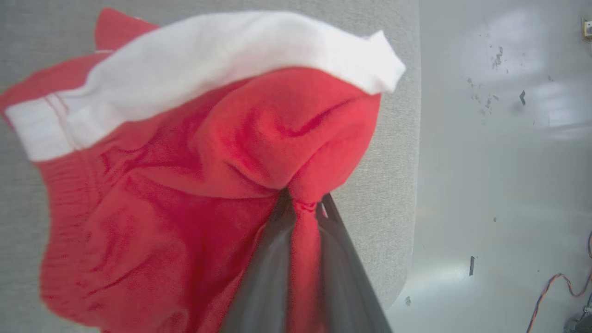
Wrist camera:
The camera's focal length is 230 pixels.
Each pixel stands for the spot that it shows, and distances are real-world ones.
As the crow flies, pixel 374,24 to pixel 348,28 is 3.5 cm.
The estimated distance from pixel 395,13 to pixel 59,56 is 25.3 cm.
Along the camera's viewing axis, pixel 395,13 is 21.2 cm out.
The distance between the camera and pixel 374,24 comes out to 20.2 cm.
